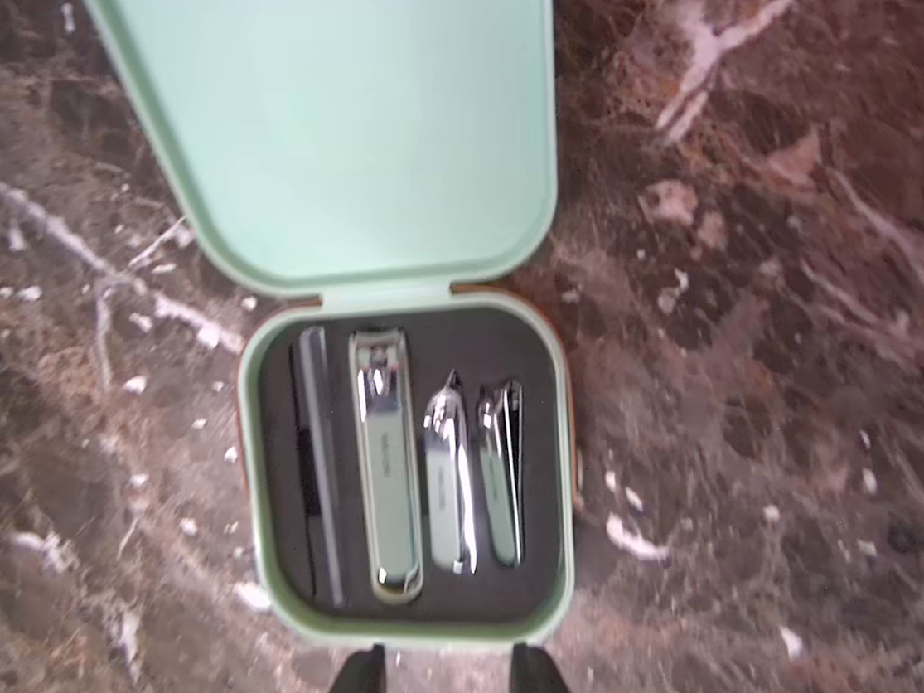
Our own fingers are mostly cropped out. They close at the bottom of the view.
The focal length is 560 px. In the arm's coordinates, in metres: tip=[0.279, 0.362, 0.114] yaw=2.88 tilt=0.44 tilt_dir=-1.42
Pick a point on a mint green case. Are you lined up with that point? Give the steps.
Mint green case: at (547, 611)
Spot straight below the gripper: (493, 514)
Offset right in the image ≈ 0.018 m
Offset up in the image ≈ -0.027 m
Image right, in the arm's axes = (cos(yaw), sin(yaw)) = (cos(2.88), sin(2.88)) = (-0.966, 0.259)
Image up, in the arm's axes = (-sin(yaw), cos(yaw)) = (-0.259, -0.966)
Move = offset right × image right + offset up × image up = 0.018 × (-0.966, 0.259) + (-0.027) × (-0.259, -0.966) = (-0.010, 0.031) m
Goal = tip + move = (0.279, 0.362) + (-0.010, 0.031) = (0.269, 0.393) m
Distance to move = √((-0.010)² + 0.031²) = 0.033 m
Lined up (within 0.02 m)? 0.033 ≥ 0.02, so no
